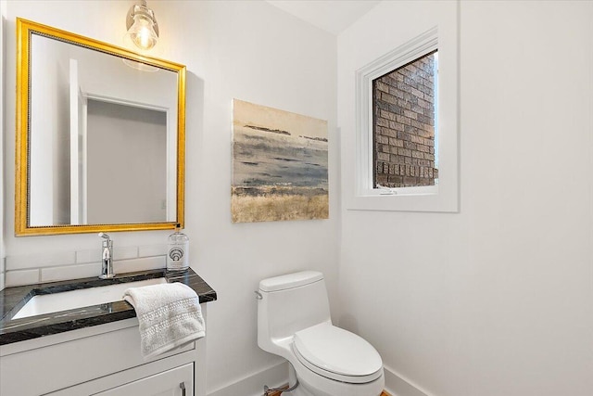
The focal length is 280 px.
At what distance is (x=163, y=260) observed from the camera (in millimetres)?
1387

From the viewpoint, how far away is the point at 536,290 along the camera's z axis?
1.13 meters

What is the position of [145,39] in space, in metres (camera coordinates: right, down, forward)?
(-0.69, -0.72, 1.27)

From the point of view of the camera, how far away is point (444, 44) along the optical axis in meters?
1.42

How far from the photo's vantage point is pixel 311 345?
1.42 m

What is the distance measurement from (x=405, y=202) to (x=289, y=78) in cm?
108

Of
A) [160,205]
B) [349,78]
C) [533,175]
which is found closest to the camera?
[533,175]

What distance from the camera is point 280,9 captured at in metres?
1.81

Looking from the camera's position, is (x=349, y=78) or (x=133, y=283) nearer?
(x=133, y=283)

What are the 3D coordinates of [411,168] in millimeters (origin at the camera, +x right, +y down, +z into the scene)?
(720, -185, 1743)

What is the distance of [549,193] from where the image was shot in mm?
1084

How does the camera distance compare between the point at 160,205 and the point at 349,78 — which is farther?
the point at 349,78

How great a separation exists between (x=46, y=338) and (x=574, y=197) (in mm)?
1755

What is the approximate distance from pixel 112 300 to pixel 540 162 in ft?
5.93

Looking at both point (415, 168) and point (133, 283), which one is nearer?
point (133, 283)

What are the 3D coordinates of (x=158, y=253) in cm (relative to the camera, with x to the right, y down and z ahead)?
(-68, 27, 137)

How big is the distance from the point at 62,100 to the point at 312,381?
162 cm

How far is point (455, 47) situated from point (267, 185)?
121 centimetres

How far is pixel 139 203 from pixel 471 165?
1590 mm

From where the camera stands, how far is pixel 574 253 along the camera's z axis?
1027mm

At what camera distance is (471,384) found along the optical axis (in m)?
1.33

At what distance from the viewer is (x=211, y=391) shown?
1.53 m

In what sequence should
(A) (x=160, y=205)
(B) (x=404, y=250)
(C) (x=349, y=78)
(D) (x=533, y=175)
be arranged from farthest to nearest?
1. (C) (x=349, y=78)
2. (B) (x=404, y=250)
3. (A) (x=160, y=205)
4. (D) (x=533, y=175)
